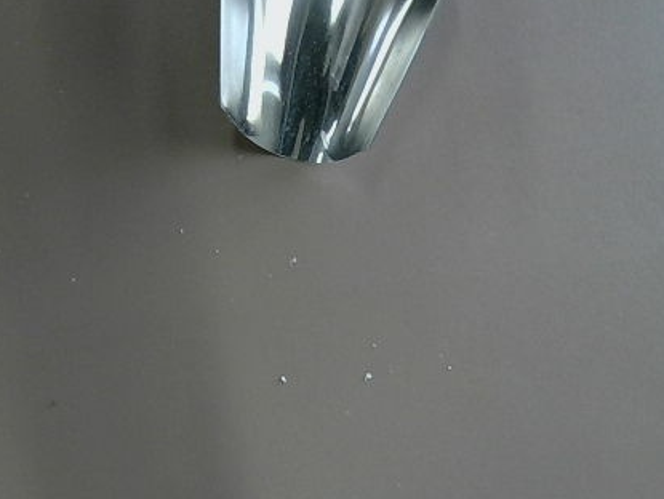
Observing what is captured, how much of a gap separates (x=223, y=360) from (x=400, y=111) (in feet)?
0.467

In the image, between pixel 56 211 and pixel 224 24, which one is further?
pixel 56 211

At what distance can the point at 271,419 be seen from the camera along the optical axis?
34.6cm

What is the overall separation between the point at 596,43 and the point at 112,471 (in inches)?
11.81

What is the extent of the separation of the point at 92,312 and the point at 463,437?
0.597ft

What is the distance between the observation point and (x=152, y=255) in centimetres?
34.4

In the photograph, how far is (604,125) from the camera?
343mm

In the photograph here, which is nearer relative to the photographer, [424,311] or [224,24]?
[224,24]

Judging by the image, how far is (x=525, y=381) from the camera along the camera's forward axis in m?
0.346

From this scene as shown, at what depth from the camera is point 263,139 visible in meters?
0.330

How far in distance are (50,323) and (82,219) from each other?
0.050 metres

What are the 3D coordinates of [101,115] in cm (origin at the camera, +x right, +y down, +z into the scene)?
(-10.6, -6.1, 34.2)

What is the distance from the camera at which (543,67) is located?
34.2cm

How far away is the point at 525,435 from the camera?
1.139 feet

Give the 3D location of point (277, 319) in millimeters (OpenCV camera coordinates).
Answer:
(-25, 32, 345)

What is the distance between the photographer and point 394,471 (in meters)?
0.347

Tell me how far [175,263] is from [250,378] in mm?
64

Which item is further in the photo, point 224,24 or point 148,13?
point 148,13

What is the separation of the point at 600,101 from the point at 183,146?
19.5cm

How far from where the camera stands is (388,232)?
0.344m

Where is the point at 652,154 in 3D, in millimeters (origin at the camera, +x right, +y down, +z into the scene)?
(150, -45, 343)
